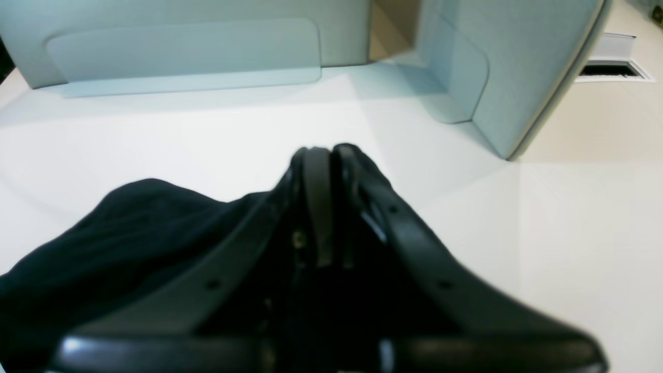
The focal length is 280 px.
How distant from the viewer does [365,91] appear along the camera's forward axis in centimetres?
52.3

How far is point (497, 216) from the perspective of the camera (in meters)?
0.358

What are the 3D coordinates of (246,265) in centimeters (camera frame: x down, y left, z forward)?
(1.8, 1.9, 6.4)

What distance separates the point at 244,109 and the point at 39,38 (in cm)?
38.2

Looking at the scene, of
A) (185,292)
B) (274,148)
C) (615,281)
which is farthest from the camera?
(274,148)

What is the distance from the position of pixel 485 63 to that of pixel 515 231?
23.9 cm

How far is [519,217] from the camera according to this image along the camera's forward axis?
14.07 inches

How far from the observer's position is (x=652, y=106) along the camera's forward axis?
1.652 feet

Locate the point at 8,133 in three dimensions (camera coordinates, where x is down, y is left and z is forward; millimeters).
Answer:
(-89, 537, 459)

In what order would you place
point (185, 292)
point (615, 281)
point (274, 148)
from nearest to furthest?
point (185, 292), point (615, 281), point (274, 148)

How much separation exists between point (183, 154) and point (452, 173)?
1.306 ft

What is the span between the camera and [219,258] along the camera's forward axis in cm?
6.6

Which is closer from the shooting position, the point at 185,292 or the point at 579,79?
the point at 185,292

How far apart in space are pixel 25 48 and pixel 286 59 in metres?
0.464

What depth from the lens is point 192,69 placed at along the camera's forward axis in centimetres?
55.1

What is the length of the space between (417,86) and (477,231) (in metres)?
0.307

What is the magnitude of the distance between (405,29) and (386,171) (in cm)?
36.9

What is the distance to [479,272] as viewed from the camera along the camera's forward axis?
314mm

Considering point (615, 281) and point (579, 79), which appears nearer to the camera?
point (615, 281)

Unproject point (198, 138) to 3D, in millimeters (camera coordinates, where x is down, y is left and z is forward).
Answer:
(-77, 213, 450)

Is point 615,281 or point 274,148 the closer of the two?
point 615,281

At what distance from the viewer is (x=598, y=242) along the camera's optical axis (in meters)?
0.335

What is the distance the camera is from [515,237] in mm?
340
